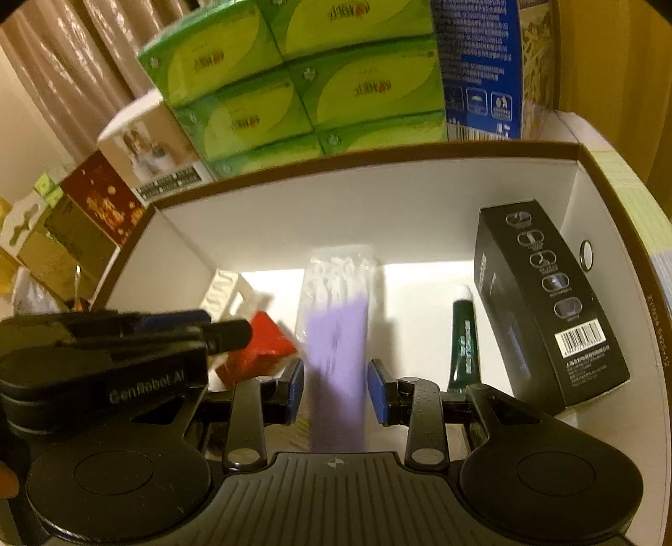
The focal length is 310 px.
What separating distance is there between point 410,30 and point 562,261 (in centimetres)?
21.4

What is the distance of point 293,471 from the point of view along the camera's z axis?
0.053 metres

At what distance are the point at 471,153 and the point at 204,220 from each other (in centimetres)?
21.5

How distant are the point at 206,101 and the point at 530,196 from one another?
0.970 ft

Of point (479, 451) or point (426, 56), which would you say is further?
point (426, 56)

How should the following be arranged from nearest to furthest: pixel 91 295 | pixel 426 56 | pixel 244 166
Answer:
pixel 426 56, pixel 244 166, pixel 91 295

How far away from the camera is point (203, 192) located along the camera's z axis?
22.6cm

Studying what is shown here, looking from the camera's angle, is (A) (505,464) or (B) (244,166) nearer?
(A) (505,464)

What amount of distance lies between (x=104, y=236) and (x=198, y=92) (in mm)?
984

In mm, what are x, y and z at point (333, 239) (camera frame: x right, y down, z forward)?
(0, -41, 251)

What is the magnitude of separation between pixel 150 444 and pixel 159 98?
34.0 centimetres

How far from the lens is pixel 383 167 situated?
0.185 meters

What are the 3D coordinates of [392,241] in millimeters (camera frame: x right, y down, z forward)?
(46, -39, 243)

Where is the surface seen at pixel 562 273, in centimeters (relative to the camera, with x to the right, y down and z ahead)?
(12.2, -0.9, 13.6)

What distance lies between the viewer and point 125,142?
281 millimetres

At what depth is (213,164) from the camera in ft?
1.056

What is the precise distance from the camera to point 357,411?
17.8 cm

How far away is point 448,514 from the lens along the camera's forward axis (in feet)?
0.133

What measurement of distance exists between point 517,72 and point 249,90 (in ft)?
0.813

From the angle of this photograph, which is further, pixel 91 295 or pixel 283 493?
pixel 91 295

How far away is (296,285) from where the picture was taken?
0.938ft

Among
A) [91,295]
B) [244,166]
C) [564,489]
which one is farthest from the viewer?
[91,295]

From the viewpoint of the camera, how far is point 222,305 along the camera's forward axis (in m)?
0.246
